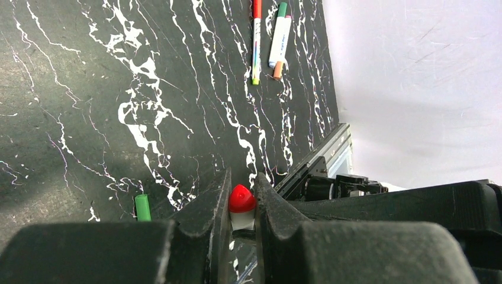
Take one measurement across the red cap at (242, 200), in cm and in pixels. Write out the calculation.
True size ≈ 1.2 cm
Opposite edges: (242, 185), (242, 212)
Size in pixels = 212 - 185 = 27 px
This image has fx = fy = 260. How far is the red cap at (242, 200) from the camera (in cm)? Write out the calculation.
Depth = focal length * true size / size in pixels = 260 * 1.2 / 27 = 11.6 cm
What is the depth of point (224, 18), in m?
0.345
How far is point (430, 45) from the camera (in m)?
0.534
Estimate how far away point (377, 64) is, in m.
0.610
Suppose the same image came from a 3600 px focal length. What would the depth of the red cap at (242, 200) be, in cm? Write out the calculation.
Depth = focal length * true size / size in pixels = 3600 * 1.2 / 27 = 160.0 cm
